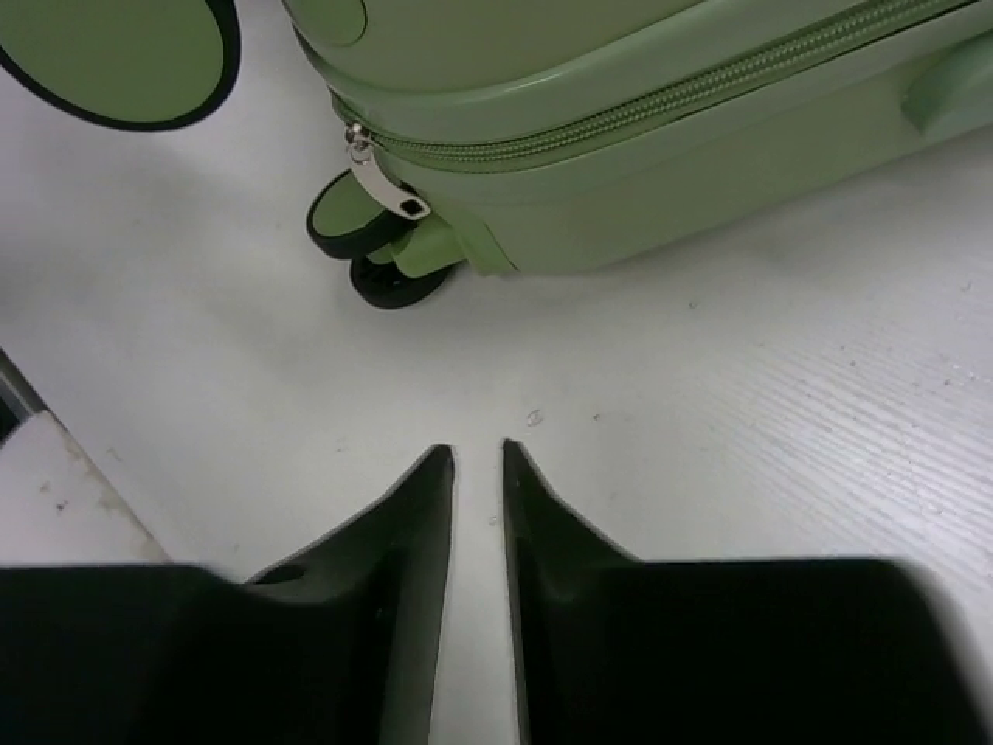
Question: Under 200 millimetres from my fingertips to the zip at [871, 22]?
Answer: Yes

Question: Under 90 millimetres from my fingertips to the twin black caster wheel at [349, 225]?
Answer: No

